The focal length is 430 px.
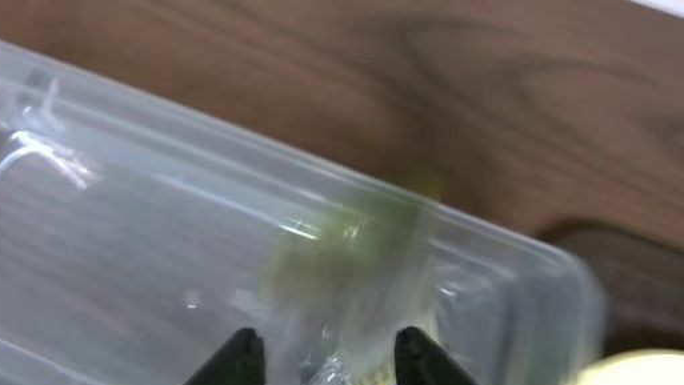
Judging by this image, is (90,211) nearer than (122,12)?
Yes

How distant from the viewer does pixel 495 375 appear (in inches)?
9.25

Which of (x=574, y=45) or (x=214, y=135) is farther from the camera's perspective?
(x=574, y=45)

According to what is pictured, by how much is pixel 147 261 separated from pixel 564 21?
0.333m

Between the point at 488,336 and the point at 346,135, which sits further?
the point at 346,135

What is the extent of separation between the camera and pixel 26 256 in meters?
0.237

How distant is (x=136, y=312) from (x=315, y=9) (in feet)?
0.767

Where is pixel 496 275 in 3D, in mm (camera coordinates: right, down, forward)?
(90, 48, 256)

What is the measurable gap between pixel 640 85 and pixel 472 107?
4.96 inches

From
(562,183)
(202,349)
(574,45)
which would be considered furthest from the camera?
(574,45)

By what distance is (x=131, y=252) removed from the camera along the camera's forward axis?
0.797ft

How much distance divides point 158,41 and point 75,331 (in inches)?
7.63

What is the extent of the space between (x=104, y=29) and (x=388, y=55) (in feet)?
0.656

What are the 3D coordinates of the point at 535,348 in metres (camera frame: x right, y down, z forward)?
(0.107, 0.087, 0.243)

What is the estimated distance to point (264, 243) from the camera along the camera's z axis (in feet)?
0.819

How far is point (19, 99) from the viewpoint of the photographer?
25.8cm

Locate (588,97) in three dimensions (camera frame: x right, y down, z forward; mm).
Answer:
(172, -66, 308)

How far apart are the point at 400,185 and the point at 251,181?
92 millimetres

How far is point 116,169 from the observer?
25.4 centimetres

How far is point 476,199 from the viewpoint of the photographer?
0.277 metres

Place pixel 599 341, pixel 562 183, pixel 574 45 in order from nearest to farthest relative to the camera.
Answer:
pixel 599 341
pixel 562 183
pixel 574 45

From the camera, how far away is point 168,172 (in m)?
0.253

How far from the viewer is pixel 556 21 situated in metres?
0.326
